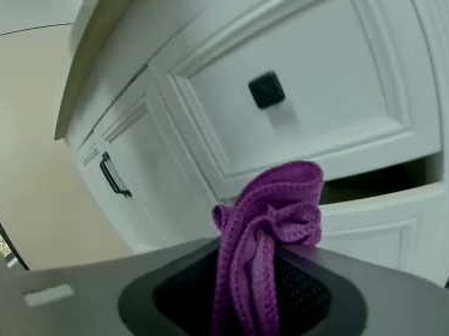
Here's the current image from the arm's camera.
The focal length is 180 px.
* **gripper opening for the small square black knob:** 3 cm
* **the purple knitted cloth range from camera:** 10 cm
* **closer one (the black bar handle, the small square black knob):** the small square black knob
